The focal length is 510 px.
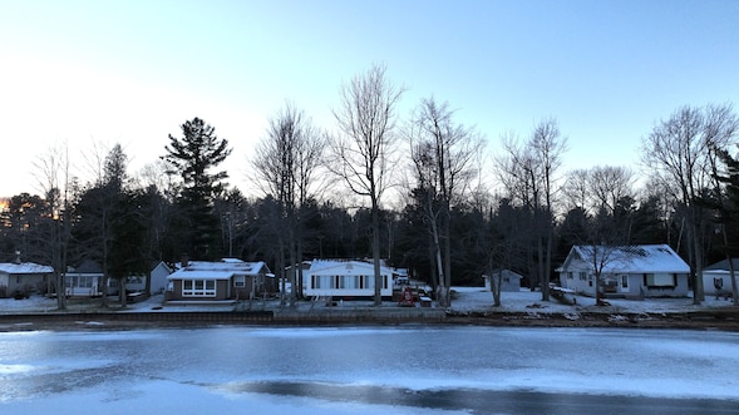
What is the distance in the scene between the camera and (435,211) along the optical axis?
3726 cm

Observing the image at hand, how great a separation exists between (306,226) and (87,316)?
3042 centimetres

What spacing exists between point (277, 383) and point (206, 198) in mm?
46104

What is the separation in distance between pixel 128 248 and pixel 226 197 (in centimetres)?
3862

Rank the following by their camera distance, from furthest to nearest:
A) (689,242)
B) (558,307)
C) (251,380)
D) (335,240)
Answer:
(335,240), (689,242), (558,307), (251,380)

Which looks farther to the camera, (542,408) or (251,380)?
(251,380)

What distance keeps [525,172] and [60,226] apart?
3505 centimetres

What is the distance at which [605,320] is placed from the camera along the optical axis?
27232mm

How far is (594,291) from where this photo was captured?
43.1 m

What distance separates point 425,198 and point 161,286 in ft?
86.2

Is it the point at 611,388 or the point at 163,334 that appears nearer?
the point at 611,388

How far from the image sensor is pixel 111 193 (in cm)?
3627

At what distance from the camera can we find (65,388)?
11388mm

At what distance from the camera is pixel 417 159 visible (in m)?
37.0

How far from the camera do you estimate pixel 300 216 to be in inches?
1450

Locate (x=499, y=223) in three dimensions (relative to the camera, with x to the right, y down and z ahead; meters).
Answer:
(9.50, 1.18, 37.11)

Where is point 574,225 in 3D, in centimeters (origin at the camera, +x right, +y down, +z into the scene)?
(2221, 190, 5545)

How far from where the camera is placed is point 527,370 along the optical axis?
13.8 m

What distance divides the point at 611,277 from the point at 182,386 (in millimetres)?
40261

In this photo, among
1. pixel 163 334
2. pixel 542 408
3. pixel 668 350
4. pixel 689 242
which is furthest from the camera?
pixel 689 242

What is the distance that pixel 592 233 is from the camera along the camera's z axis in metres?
37.2

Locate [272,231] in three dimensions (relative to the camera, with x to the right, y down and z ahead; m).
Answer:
(-7.33, 1.80, 38.24)
